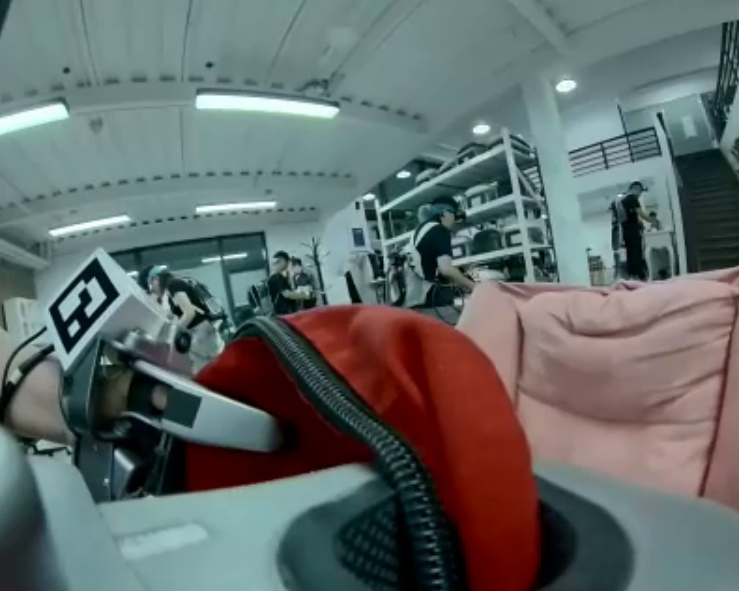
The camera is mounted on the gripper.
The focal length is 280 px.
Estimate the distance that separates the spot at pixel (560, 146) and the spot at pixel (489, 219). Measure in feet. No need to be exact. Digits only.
3
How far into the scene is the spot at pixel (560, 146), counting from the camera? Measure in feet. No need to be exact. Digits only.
6
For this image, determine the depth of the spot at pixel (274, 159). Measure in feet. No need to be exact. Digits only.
13
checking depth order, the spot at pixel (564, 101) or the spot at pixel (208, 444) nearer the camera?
spot at pixel (208, 444)
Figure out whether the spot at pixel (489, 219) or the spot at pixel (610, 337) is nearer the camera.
spot at pixel (610, 337)
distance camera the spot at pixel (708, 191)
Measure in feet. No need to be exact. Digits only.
8
